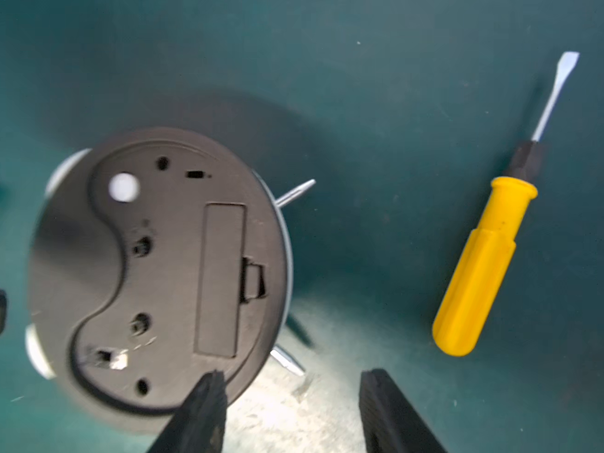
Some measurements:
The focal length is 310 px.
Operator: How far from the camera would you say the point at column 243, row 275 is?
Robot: 4.9 inches
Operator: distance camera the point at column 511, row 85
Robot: 6.7 inches
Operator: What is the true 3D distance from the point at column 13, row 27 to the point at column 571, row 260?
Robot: 15.2 inches
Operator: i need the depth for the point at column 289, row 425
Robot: 6.7 inches
